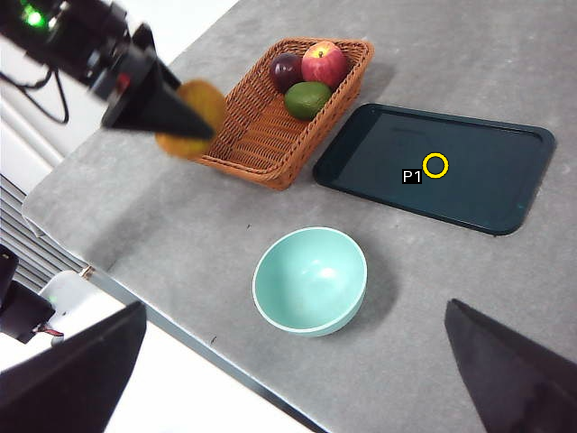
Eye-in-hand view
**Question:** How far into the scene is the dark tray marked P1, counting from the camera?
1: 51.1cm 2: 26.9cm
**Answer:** 1

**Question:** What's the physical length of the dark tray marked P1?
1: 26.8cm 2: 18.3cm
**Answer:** 1

